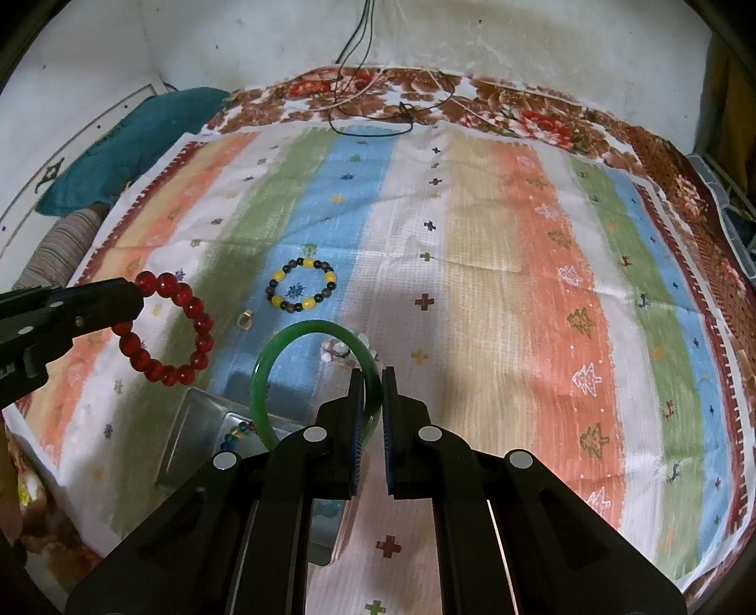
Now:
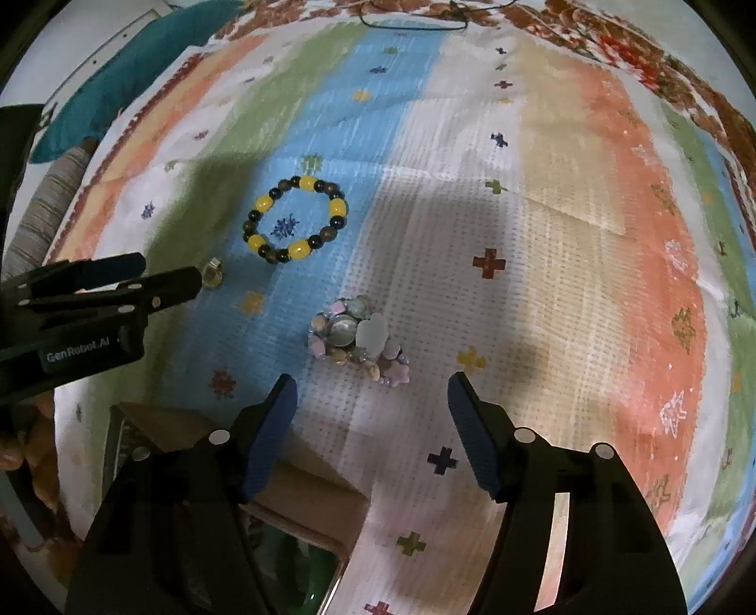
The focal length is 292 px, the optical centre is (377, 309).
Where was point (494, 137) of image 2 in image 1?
[426, 225]
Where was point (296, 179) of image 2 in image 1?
[301, 259]
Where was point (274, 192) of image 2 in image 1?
[286, 268]
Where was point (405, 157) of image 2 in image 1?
[370, 244]
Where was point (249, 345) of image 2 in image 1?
[278, 363]
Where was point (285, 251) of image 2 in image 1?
[299, 304]
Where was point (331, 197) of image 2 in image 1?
[325, 271]
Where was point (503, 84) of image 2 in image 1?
[435, 181]
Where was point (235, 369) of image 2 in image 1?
[268, 379]
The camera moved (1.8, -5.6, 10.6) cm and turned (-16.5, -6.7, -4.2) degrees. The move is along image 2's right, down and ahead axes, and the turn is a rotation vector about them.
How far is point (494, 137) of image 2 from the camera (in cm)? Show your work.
In image 1: (426, 225)
Lens distortion: too large to triangulate
Depth by eye ≈ 19.1 cm
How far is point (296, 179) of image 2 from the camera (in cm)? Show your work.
In image 1: (301, 259)
Lens distortion: too large to triangulate
Depth by eye ≈ 20.3 cm
